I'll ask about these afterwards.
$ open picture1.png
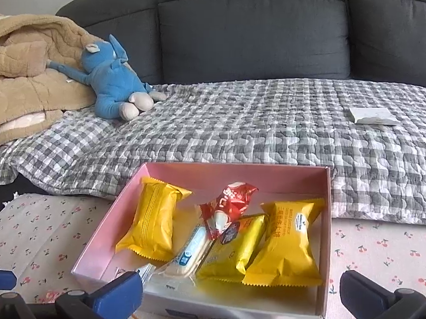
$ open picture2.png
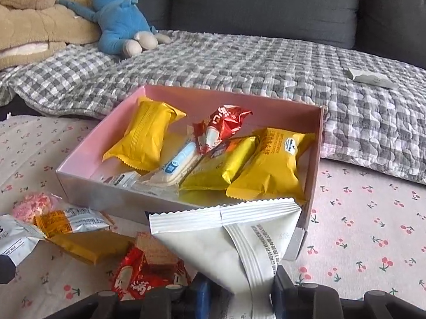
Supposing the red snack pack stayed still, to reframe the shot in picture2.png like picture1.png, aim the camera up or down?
Up
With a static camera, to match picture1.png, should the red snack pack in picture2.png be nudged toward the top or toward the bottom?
Toward the bottom
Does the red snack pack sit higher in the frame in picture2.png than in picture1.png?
Yes
